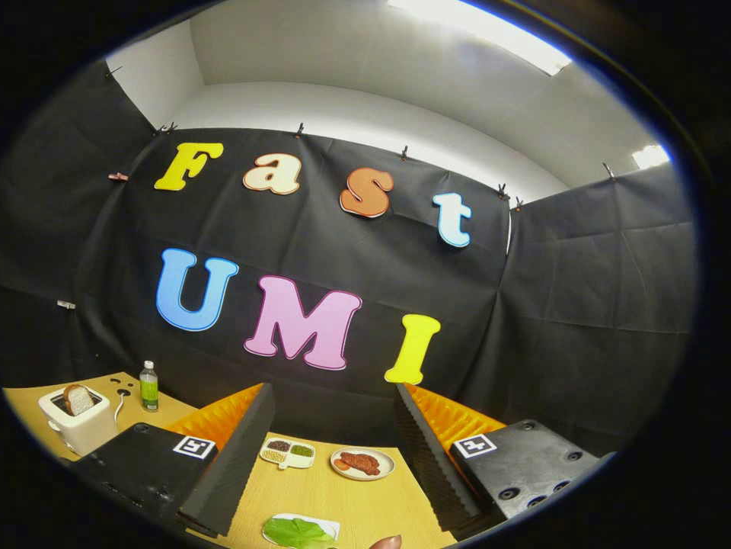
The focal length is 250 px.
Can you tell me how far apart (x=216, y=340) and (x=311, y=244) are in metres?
0.51

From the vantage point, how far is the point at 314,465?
1.618ft

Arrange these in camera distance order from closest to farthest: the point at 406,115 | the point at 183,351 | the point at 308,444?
the point at 308,444, the point at 183,351, the point at 406,115

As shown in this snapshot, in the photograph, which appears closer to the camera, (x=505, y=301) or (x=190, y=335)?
(x=190, y=335)

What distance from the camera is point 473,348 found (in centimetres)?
89.2

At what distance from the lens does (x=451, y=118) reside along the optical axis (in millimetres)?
1362

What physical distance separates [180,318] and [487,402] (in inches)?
48.70

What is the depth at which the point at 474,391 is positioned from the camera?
83.1 centimetres

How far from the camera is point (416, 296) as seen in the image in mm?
880

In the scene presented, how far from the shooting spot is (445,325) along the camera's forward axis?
2.898 feet

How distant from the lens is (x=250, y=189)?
84.1cm

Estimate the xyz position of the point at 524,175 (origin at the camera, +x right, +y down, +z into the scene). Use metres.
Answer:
(1.125, -0.789, 1.350)

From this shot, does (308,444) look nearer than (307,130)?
Yes

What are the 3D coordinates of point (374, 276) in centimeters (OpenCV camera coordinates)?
(3.1, 0.7, 86.4)

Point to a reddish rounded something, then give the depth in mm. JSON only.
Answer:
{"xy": [359, 463], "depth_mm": 517}

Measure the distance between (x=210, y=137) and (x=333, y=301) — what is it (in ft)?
3.53

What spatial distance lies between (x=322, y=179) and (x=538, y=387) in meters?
1.21

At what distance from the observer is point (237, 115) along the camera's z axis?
103.2 cm
